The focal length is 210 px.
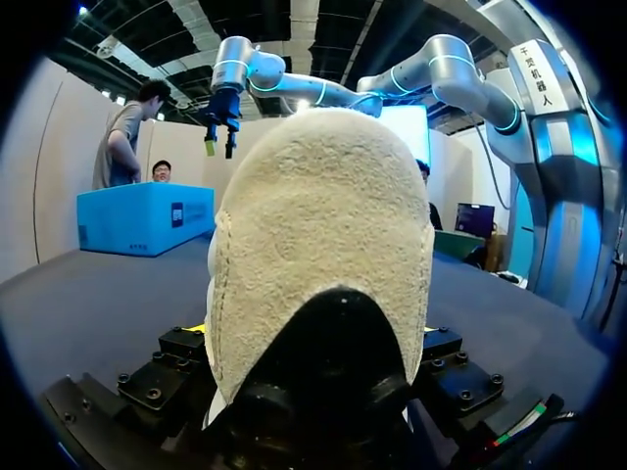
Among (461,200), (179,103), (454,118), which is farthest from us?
(179,103)

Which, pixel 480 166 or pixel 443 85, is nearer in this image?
pixel 443 85

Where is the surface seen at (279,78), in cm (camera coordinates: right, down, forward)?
(-9.6, -48.1, 47.8)

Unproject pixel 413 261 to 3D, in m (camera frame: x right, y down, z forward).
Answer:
(0.028, 0.006, 0.053)

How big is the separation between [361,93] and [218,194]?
2.191 metres

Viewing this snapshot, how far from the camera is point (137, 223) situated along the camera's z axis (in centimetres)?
28.8

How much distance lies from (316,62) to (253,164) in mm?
5230

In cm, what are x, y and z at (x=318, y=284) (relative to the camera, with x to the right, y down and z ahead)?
(0.2, 1.1, 4.9)

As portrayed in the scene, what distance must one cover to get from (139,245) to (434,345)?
444mm

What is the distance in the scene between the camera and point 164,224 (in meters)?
0.338

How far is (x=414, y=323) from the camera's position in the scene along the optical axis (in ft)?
0.168

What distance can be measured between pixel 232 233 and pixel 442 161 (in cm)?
275.5

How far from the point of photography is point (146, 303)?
15.8cm

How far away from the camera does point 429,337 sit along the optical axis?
7.2cm

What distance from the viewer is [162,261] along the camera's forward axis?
28.9 cm

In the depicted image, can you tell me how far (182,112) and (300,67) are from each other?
3156 millimetres

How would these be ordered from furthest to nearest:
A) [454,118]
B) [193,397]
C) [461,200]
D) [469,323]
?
[454,118], [461,200], [469,323], [193,397]

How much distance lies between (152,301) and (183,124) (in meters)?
2.762

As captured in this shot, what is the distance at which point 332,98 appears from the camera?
1.897 ft

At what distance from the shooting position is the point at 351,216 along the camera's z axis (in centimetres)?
5.1

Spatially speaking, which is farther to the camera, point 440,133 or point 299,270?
point 440,133

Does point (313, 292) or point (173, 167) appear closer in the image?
point (313, 292)

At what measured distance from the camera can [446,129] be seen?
9.870 feet
